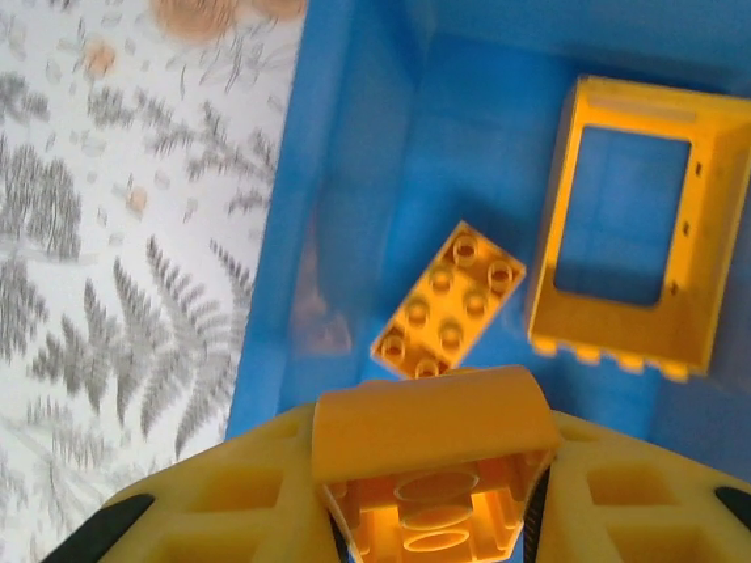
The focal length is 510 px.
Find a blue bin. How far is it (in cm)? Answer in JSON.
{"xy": [450, 42], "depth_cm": 21.1}
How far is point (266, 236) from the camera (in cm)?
11.3
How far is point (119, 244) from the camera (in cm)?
23.3
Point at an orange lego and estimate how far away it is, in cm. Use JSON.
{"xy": [469, 280], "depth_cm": 19.8}
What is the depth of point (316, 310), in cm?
13.9
